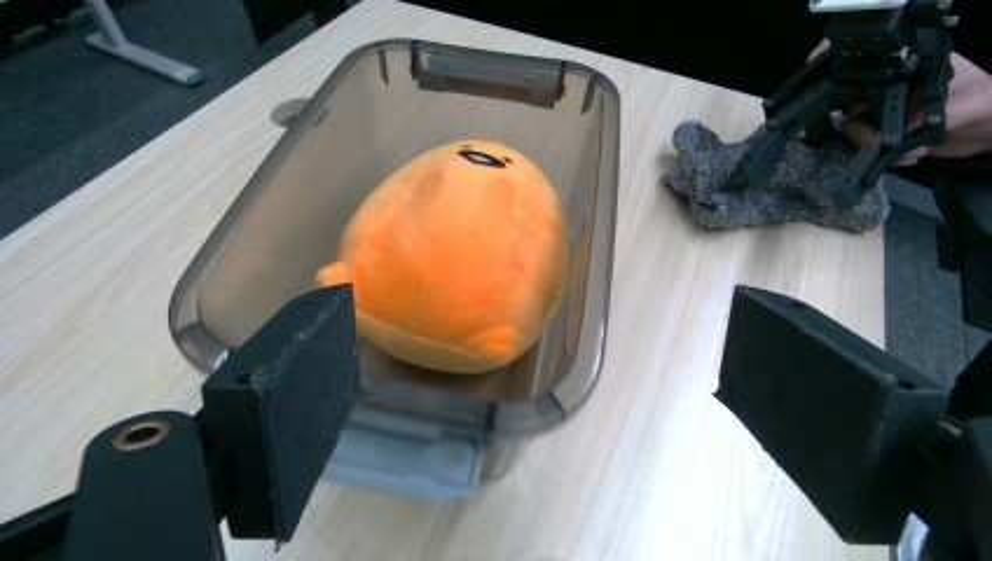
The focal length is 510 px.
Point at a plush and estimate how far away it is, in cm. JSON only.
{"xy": [457, 248], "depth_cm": 24.6}
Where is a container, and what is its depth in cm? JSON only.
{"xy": [410, 97], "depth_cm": 33.5}
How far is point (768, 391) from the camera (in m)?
0.087
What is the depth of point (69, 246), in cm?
36.9
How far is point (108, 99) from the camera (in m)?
1.623
